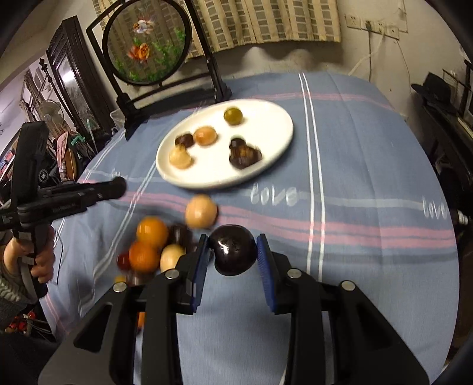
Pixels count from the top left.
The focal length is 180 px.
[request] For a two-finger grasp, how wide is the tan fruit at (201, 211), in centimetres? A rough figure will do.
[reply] 4
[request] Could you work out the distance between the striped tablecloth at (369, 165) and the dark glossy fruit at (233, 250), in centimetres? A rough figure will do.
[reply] 23
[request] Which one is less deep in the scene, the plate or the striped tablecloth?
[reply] striped tablecloth
